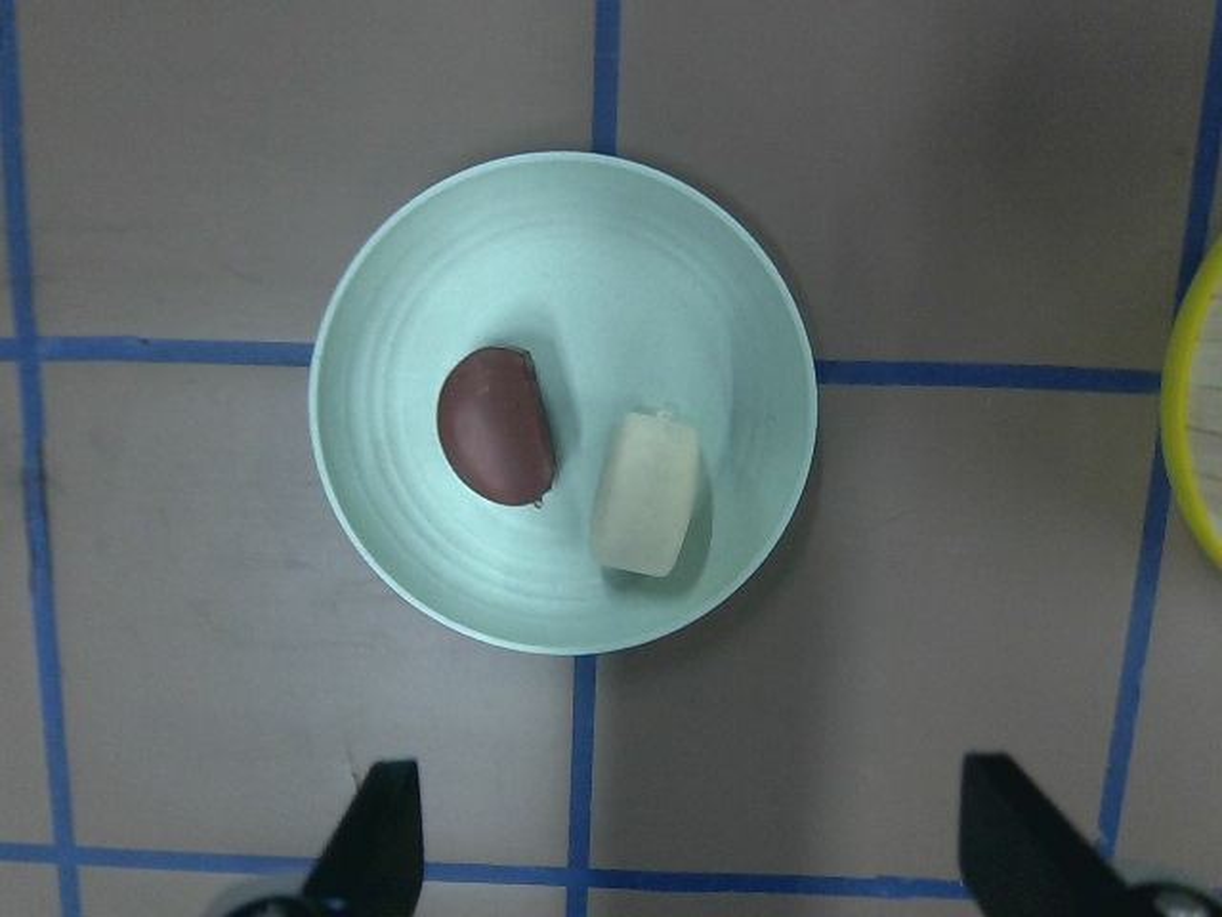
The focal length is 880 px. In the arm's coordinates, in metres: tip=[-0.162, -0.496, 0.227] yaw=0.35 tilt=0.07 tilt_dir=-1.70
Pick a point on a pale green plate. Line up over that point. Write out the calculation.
Pale green plate: at (592, 262)
Where the gripper would land: (663, 524)
Offset right in the image ~ -0.028 m
Offset up in the image ~ 0.103 m
Image right, in the arm's axes = (cos(yaw), sin(yaw)) = (cos(0.35), sin(0.35)) = (0.939, 0.343)
Image up, in the arm's axes = (-sin(yaw), cos(yaw)) = (-0.343, 0.939)
Move = offset right * image right + offset up * image up = -0.028 * (0.939, 0.343) + 0.103 * (-0.343, 0.939) = (-0.062, 0.087) m
Goal = tip + move = (-0.162, -0.496) + (-0.062, 0.087) = (-0.224, -0.409) m
Distance to move = sqrt((-0.062)**2 + 0.087**2) = 0.107 m
Lined up before the move (within 0.02 m)? 0.107 >= 0.02, so no
